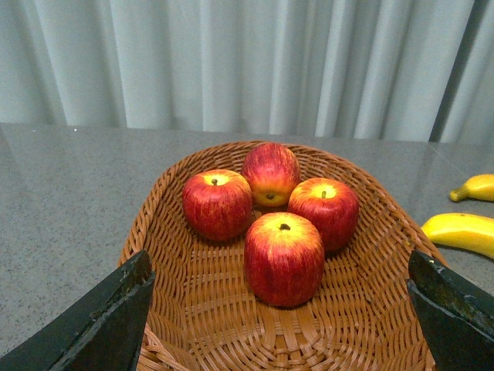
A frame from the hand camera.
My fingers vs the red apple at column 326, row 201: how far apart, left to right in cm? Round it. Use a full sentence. To be in line with the red apple at column 326, row 201, the fingertips should slide 6cm to the right.
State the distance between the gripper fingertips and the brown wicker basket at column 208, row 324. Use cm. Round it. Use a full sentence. The distance from the fingertips to the brown wicker basket at column 208, row 324 is 16cm.
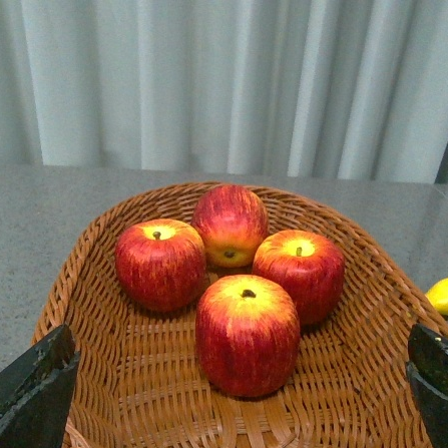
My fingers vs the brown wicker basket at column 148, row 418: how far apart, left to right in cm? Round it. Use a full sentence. To be in line with the brown wicker basket at column 148, row 418, the fingertips should slide 4cm to the left.
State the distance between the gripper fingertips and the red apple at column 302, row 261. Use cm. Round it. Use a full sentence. The distance from the fingertips to the red apple at column 302, row 261 is 19cm.
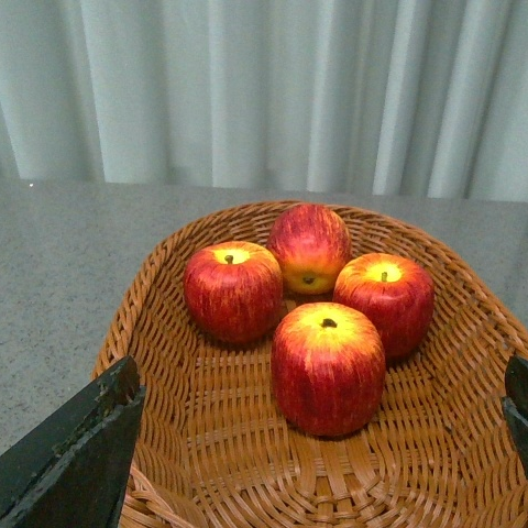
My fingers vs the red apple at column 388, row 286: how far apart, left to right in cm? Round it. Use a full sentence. To be in line with the red apple at column 388, row 286, the fingertips should slide 6cm to the right.
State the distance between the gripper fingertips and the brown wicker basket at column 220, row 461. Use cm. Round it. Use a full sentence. The distance from the fingertips to the brown wicker basket at column 220, row 461 is 16cm.
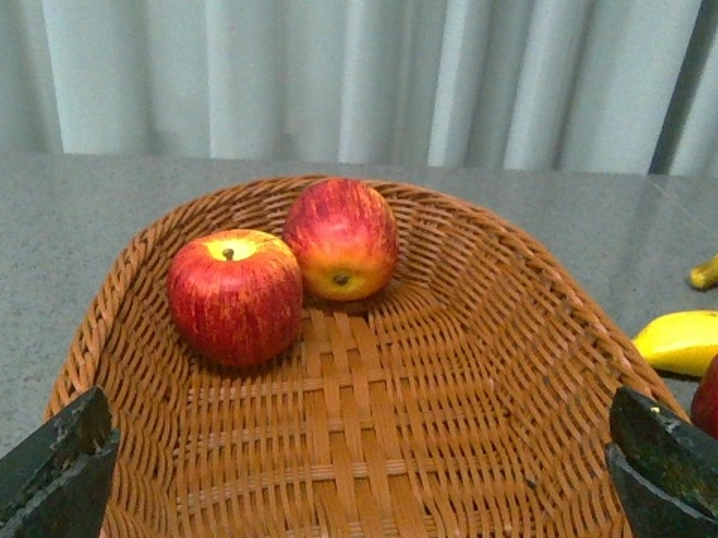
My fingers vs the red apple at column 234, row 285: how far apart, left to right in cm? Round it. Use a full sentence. To be in line with the red apple at column 234, row 285, the fingertips should slide 4cm to the left.
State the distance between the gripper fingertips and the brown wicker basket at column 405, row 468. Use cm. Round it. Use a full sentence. The distance from the fingertips to the brown wicker basket at column 405, row 468 is 18cm.
